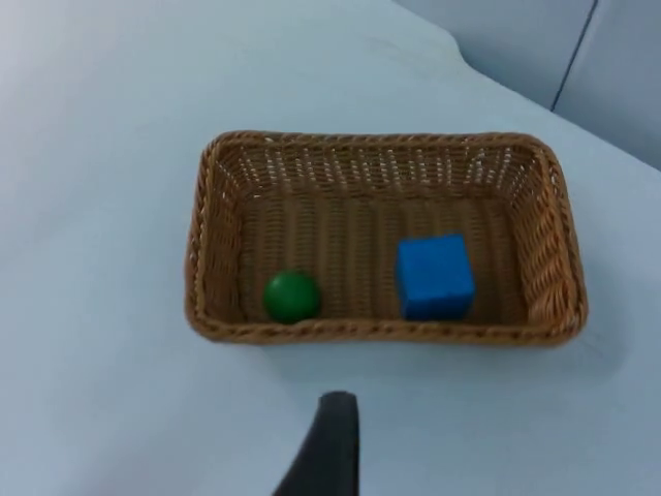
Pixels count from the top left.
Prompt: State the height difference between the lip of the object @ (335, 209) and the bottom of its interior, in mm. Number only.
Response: 53

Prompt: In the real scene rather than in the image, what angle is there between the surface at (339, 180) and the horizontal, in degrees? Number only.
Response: 74

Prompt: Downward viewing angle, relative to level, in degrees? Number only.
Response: 58

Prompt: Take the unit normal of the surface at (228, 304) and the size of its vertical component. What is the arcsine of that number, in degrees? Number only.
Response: 25

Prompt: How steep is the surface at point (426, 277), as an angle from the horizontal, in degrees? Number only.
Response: 2

